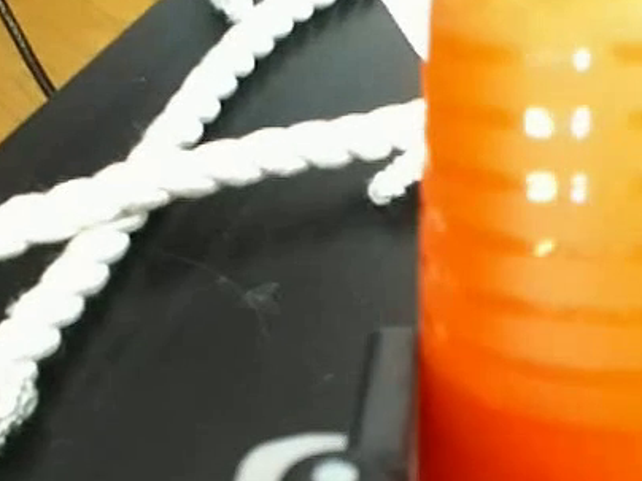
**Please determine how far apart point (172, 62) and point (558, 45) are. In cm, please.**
25.0

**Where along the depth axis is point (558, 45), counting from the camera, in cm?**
12.4

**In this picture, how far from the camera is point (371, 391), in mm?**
140

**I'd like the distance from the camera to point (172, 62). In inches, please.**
14.2

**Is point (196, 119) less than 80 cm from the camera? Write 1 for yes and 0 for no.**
1

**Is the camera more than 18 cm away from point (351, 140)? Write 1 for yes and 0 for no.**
1

